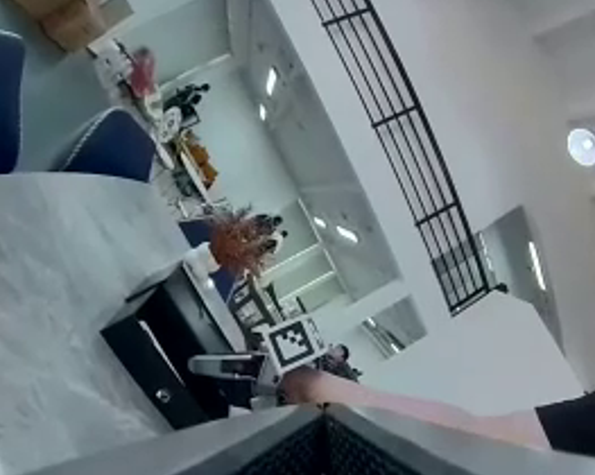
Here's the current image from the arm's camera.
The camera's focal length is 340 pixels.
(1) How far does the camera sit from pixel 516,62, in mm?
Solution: ~4033 mm.
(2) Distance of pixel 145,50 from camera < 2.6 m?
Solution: Nope.
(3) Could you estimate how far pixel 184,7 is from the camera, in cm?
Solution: ~426.2 cm.
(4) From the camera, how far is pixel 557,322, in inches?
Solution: ~194.5 in.
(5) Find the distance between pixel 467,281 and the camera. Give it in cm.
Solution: ~471.6 cm.
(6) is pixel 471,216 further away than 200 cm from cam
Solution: Yep.
